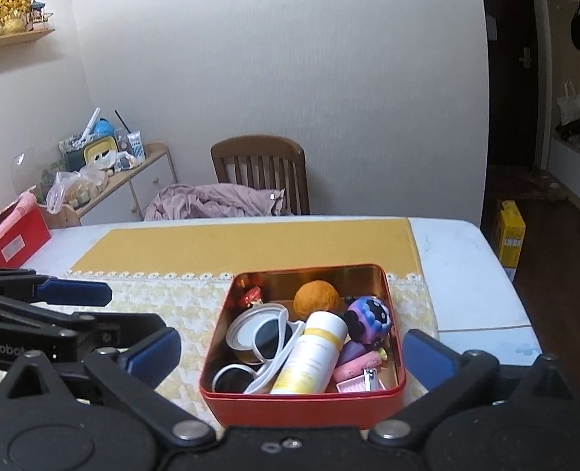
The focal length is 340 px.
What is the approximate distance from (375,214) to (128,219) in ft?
3.074

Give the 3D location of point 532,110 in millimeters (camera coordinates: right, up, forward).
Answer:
(2030, 1086, 2212)

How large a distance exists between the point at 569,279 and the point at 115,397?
1.923 m

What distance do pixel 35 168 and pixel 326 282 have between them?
42.38 inches

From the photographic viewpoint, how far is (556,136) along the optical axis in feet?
6.868

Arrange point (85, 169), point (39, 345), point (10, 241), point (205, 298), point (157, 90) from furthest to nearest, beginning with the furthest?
1. point (157, 90)
2. point (85, 169)
3. point (10, 241)
4. point (205, 298)
5. point (39, 345)

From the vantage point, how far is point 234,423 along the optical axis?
0.285m

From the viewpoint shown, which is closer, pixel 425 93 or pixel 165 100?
pixel 425 93

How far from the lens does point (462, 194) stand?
124.0 cm

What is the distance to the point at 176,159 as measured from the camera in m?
1.376

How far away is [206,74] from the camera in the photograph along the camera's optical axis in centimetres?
117.4

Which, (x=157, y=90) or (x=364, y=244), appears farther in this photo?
(x=157, y=90)

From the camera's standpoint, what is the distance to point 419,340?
0.370 ft

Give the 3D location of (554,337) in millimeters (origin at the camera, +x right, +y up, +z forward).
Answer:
(1091, -403, 1055)

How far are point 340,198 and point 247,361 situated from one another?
1.071 metres

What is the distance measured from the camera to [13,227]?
669 millimetres

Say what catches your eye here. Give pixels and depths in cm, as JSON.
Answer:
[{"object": "red container", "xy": [11, 236], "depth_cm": 66.5}, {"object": "orange ball", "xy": [317, 298], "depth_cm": 36.5}, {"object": "red tin box", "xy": [300, 404], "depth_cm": 25.7}, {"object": "purple toy", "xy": [368, 316], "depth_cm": 32.8}, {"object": "wooden chair", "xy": [258, 172], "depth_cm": 129.6}]

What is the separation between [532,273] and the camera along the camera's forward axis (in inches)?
55.23
